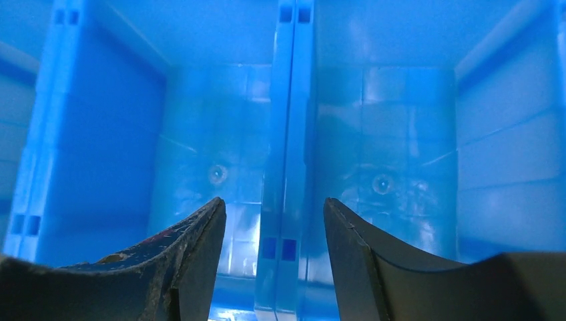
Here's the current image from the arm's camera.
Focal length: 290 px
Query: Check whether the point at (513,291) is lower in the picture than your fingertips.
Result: Yes.
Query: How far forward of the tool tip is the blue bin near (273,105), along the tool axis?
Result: 5.0 cm.
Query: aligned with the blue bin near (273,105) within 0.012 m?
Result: No.
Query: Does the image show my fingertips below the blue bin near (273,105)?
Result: Yes.
